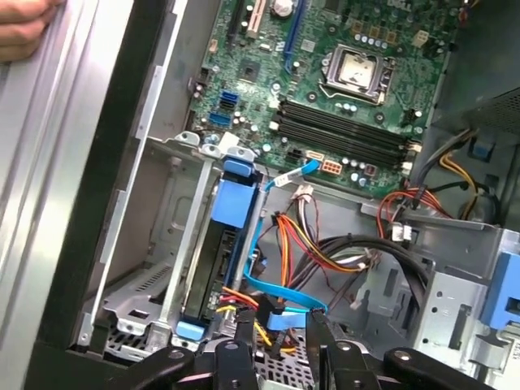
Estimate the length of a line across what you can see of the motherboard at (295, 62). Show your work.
Actual size ≈ 25.1 cm
Endpoints: (211, 37), (433, 105)
Size in pixels = √((433 - 211)² + (105 - 37)²) = 232 px
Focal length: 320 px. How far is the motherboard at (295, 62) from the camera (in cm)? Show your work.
Distance from the camera = focal length × actual size / size in pixels = 320 × 25.1 / 232 = 34.6 cm
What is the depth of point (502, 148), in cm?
35.5
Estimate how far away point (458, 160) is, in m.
0.355
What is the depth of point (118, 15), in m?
0.359
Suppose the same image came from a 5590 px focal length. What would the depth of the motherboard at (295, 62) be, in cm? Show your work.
Distance from the camera = focal length × actual size / size in pixels = 5590 × 25.1 / 232 = 604.8 cm
